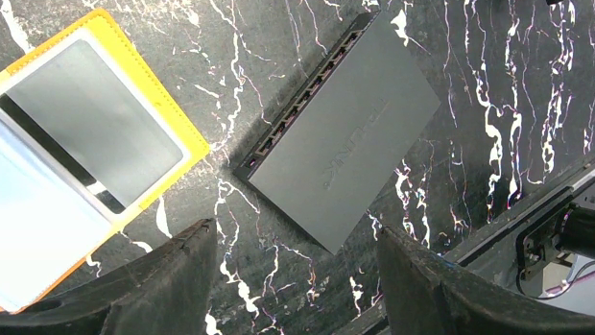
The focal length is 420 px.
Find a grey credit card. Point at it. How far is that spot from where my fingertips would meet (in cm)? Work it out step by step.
Where the fingertips would meet: pixel (294, 229), depth ≈ 14.9 cm
Grey credit card: pixel (73, 106), depth ≈ 22.1 cm
Forward = object depth − fingertip depth = 22.1 − 14.9 = 7.2 cm
Right of the fingertips ≈ -12.0 cm
Down from the fingertips ≈ -5.7 cm
Straight-line distance = √(forward² + right² + down²) = √(7.2² + (-12.0)² + (-5.7)²) = 15.1 cm
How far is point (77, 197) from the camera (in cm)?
23.2
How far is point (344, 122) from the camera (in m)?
0.30
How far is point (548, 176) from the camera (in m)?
0.53
